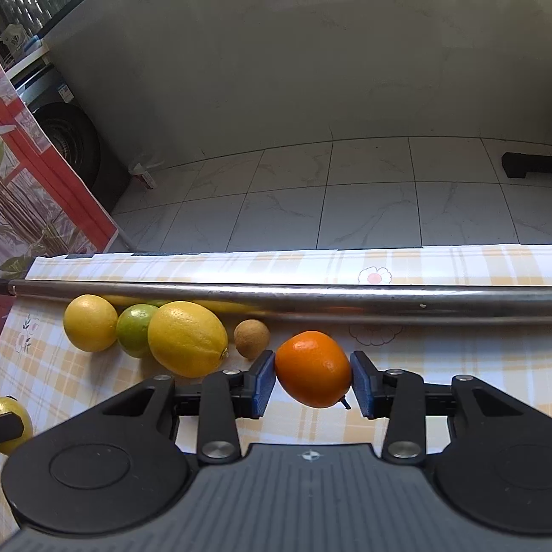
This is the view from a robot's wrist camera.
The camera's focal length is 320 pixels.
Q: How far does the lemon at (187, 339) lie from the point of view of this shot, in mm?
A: 199 millimetres or so.
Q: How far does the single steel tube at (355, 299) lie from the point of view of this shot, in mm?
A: 213 millimetres or so.
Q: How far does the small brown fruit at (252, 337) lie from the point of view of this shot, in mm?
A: 219 millimetres or so.
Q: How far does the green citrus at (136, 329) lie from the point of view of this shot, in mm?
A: 227 millimetres or so.
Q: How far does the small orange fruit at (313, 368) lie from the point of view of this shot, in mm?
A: 123 millimetres or so.
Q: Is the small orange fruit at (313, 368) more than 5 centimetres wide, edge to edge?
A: No
